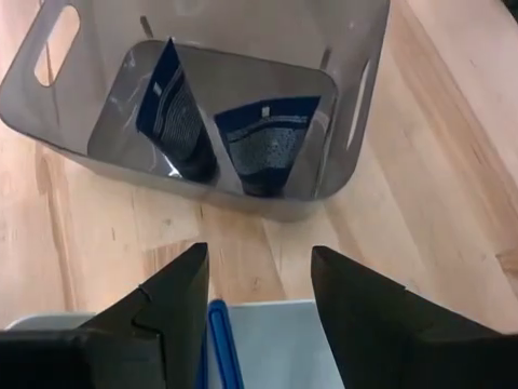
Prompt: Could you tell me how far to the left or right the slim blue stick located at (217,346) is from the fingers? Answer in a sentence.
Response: Compared with the fingertips, the slim blue stick located at (217,346) sits off to the side by 1.6 cm left.

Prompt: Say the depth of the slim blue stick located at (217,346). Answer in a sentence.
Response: Judging by eye, the slim blue stick located at (217,346) is 17.0 cm from the camera.

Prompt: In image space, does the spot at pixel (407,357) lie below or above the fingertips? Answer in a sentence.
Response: The spot at pixel (407,357) appears below the fingertips in the photo.

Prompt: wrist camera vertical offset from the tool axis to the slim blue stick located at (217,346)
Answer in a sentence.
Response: In the gripper frame, the vertical correction needed to align with the slim blue stick located at (217,346) is 7.0 cm down.

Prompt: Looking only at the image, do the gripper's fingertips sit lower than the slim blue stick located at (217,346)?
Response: No.

